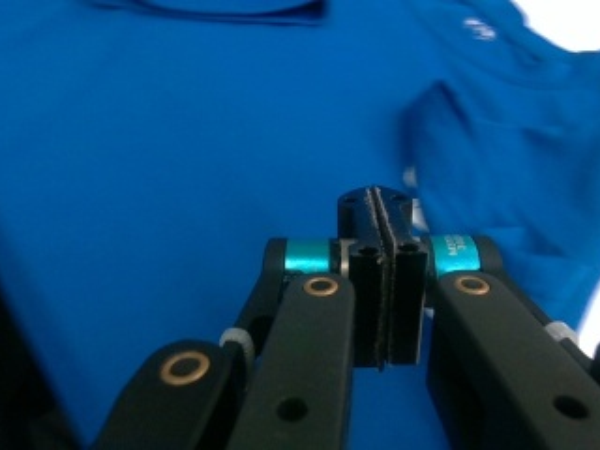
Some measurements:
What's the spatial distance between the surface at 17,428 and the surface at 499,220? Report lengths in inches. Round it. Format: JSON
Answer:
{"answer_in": 10}
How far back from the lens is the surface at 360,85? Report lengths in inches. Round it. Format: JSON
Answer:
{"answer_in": 7}
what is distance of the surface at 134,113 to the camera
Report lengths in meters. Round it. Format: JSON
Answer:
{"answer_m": 0.16}
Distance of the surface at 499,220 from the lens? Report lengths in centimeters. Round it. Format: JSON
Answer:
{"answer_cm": 15}
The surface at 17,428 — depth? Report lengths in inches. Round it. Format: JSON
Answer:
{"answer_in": 9}
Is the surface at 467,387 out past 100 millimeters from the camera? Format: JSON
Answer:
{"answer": false}
